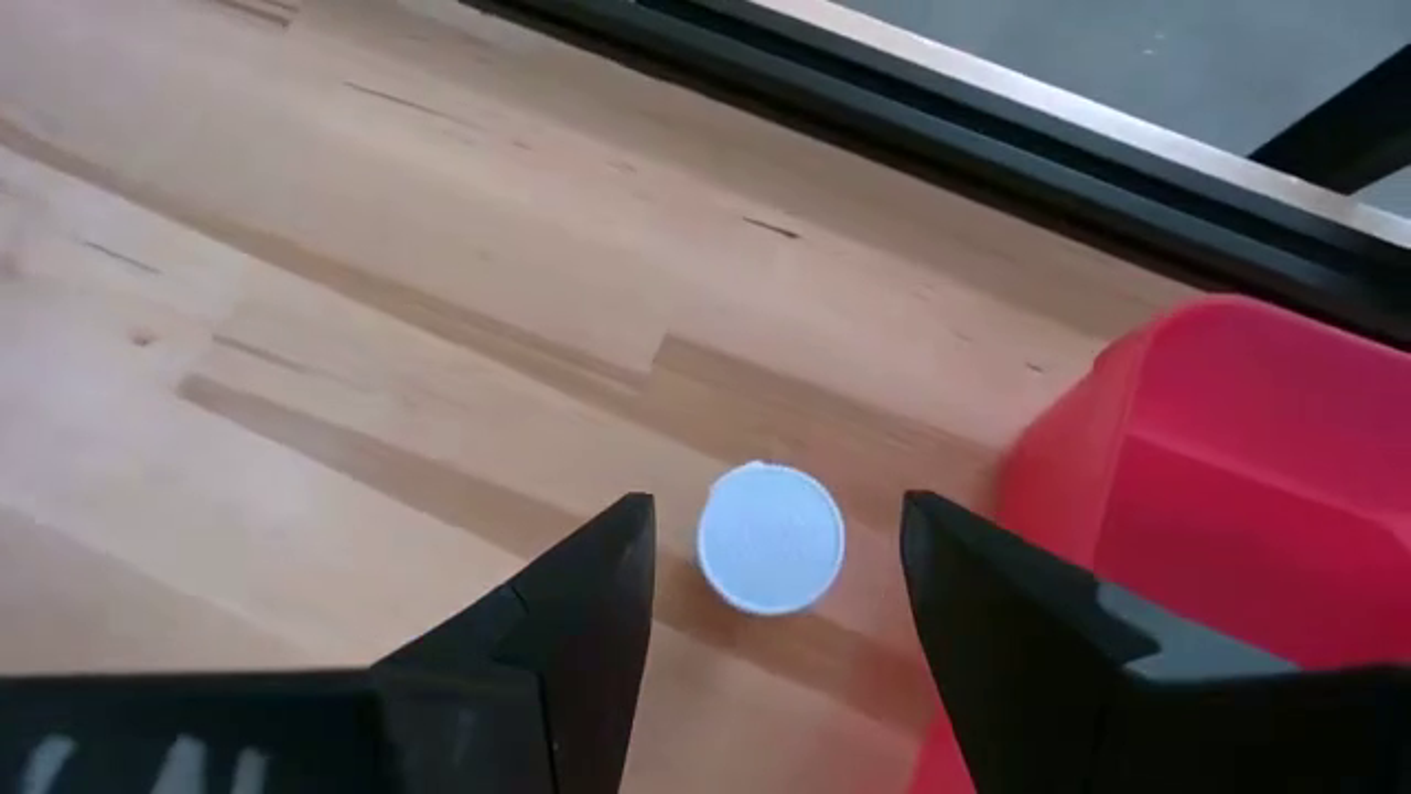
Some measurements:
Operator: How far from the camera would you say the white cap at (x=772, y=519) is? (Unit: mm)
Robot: roughly 125 millimeters
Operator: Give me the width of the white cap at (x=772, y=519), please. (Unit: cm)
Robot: roughly 2.5 centimeters
